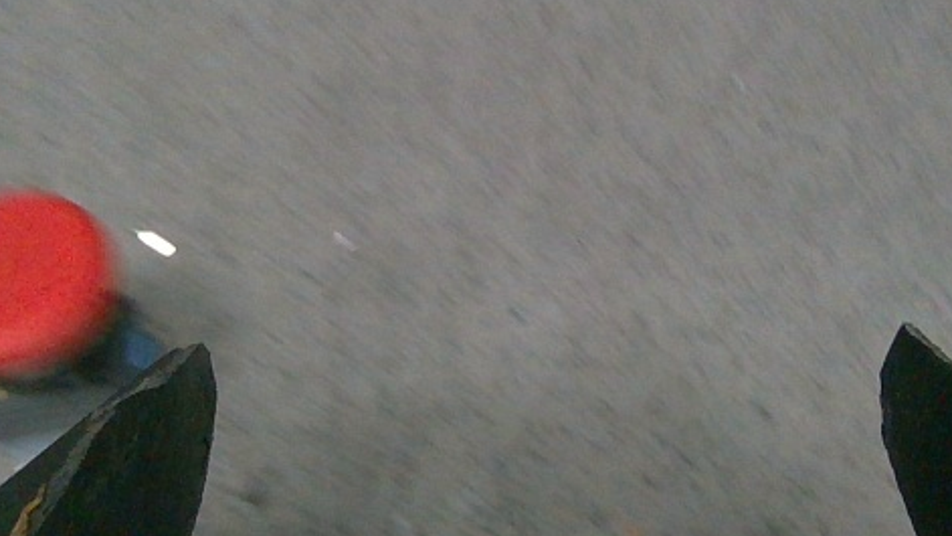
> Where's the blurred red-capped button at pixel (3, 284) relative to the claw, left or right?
Left
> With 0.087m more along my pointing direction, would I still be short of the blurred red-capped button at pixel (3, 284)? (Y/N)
N
